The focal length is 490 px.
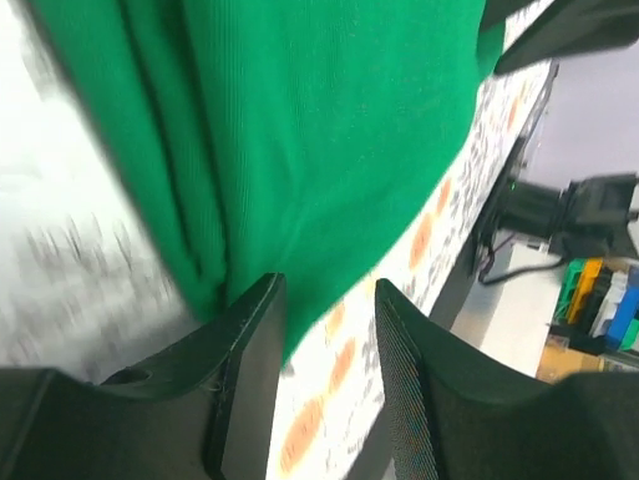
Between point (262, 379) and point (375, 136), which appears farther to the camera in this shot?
point (375, 136)

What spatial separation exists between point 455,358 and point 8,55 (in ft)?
0.284

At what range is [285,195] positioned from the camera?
0.150m

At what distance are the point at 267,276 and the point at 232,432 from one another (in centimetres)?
7.1

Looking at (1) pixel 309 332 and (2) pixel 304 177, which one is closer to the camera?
(2) pixel 304 177

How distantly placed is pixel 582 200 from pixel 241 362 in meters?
0.511

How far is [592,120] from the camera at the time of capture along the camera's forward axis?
0.738 metres

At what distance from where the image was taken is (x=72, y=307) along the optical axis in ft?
0.325

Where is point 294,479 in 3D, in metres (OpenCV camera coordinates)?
(-0.012, 0.116, 0.240)

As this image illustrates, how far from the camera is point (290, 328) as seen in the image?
176 mm

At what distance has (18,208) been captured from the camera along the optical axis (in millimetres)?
83

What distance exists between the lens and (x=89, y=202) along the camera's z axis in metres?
0.095

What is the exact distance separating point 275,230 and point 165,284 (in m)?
0.041

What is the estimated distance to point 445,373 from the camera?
7.6 centimetres

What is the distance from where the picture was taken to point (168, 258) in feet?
0.384

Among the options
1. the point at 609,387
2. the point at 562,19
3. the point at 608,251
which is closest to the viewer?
the point at 609,387

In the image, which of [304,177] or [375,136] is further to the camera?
[375,136]

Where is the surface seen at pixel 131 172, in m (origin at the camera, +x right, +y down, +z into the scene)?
(-0.038, -0.014, 0.099)

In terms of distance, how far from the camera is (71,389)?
3.6 centimetres

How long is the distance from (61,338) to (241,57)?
0.068m

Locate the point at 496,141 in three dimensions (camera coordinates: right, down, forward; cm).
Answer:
(16.8, -9.3, 45.6)

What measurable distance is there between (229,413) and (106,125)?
5.7 centimetres

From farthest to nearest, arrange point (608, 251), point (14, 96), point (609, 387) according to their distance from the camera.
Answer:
point (608, 251) → point (14, 96) → point (609, 387)
